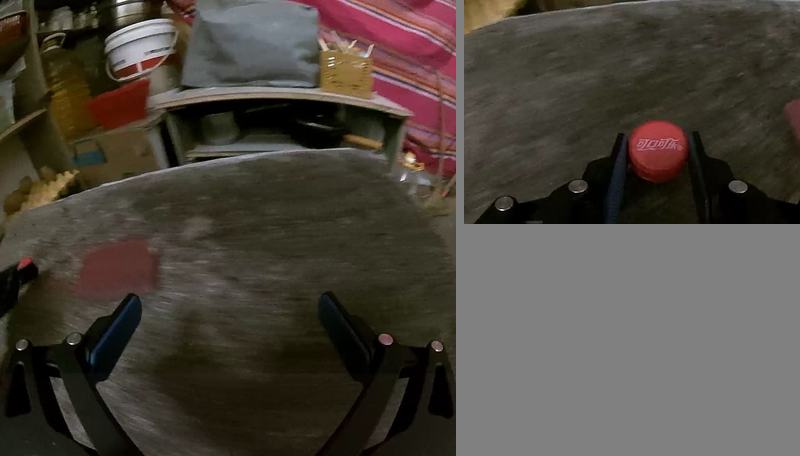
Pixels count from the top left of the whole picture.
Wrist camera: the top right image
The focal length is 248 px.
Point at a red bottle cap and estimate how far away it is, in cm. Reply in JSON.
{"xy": [657, 150], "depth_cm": 11.2}
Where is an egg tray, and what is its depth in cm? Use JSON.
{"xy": [472, 17], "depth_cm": 39.7}
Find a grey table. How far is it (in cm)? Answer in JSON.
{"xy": [616, 64], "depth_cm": 18.9}
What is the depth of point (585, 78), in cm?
18.1
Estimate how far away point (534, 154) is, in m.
0.142
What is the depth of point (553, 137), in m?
0.150
